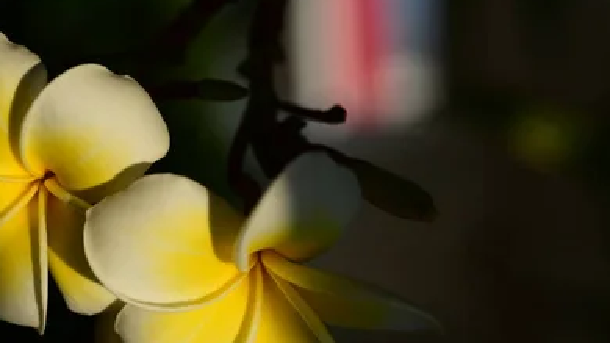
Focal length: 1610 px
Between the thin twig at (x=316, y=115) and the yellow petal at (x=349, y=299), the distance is 50mm.
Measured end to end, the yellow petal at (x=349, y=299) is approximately 40mm.
